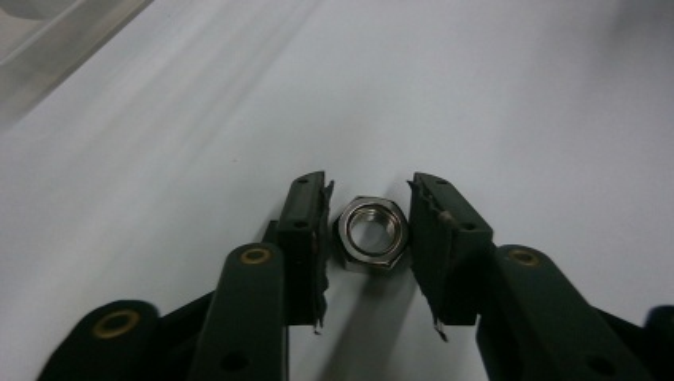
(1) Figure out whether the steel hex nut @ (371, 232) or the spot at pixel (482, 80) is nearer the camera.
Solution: the steel hex nut @ (371, 232)
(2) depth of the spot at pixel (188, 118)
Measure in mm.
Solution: 126 millimetres
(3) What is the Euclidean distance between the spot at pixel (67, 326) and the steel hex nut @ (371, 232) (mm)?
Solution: 91 millimetres
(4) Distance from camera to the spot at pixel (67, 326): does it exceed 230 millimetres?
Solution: no
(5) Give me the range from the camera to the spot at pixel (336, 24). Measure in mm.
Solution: 148 millimetres
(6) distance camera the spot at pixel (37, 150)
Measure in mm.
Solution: 119 millimetres
